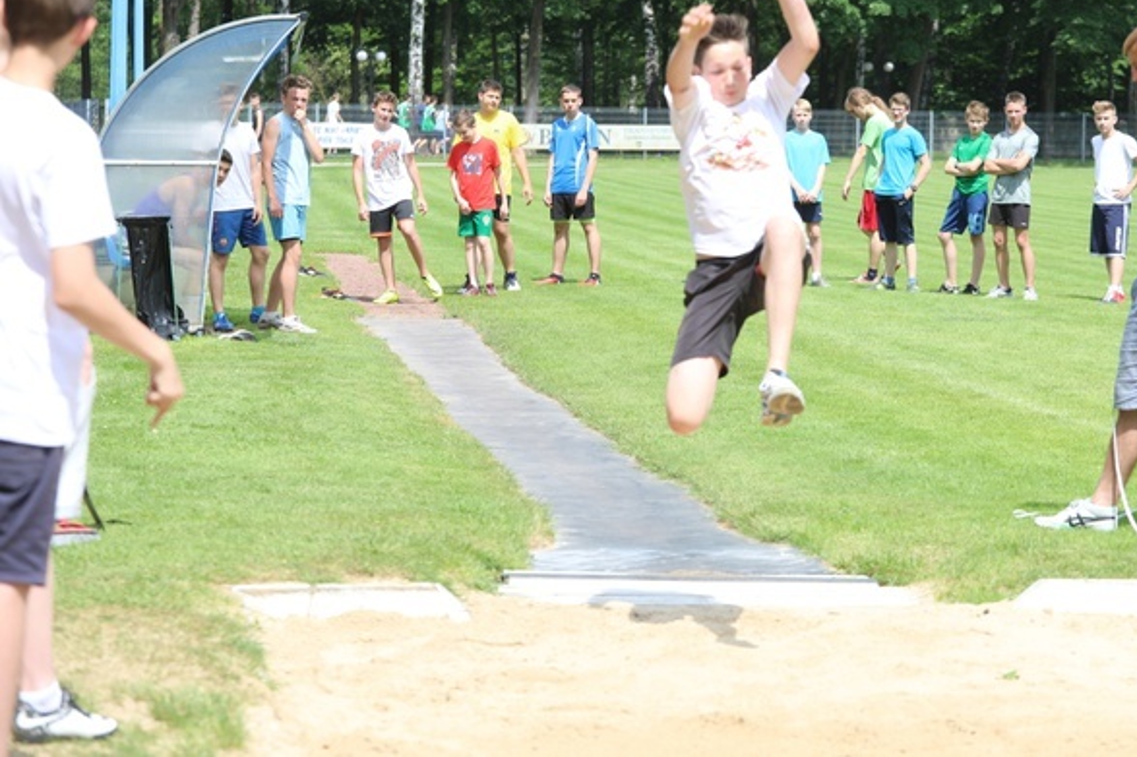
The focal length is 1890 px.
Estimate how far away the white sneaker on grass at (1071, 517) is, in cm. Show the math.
Edge pixels: (1034, 517), (1118, 522)
Actual size: about 39.2 cm
Size in pixels = sqrt((1118 - 1034)^2 + (522 - 517)^2) = 84 px
Depth = focal length * actual size / size in pixels = 1890 * 39.2 / 84 = 882.0 cm
